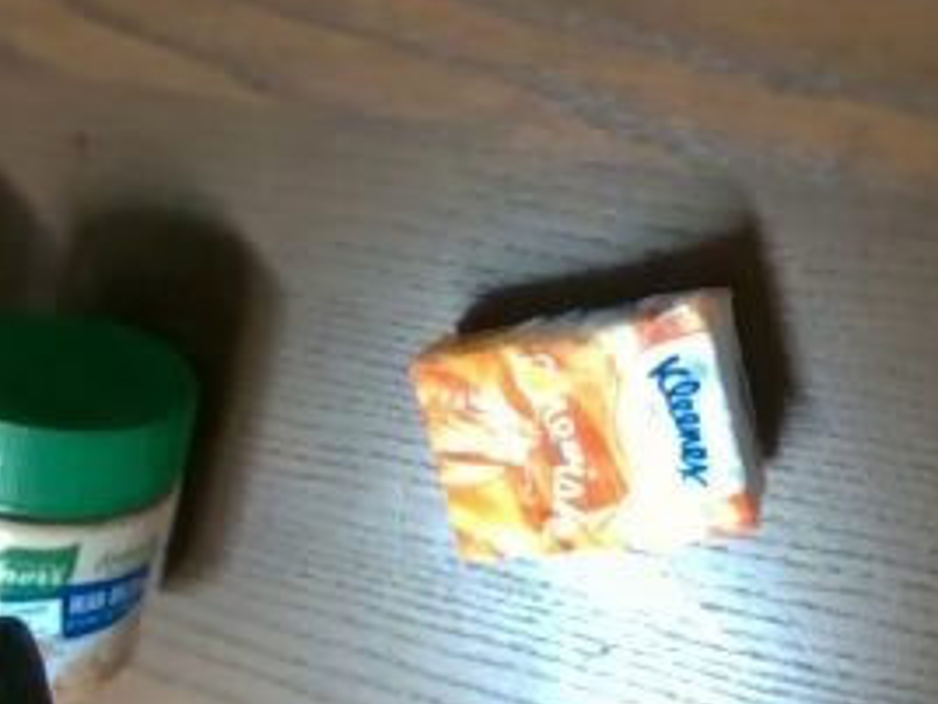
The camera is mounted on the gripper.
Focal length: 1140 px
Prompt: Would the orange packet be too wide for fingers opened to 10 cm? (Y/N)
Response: N

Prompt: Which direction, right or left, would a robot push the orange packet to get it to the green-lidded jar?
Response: left

